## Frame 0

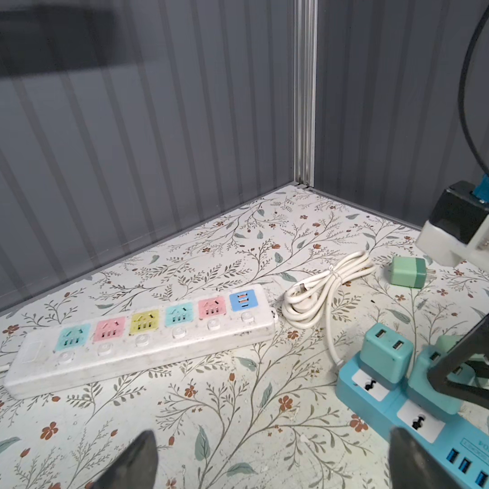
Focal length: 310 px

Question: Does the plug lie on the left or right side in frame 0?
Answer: right

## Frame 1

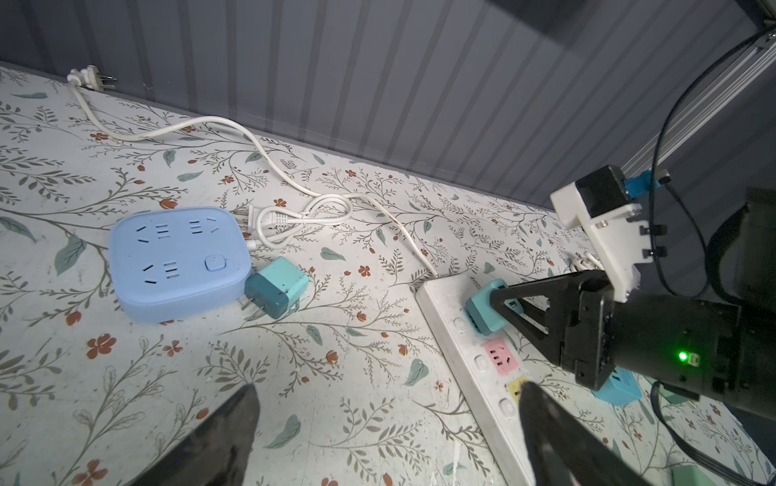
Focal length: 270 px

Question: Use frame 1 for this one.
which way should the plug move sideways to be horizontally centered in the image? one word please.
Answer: right

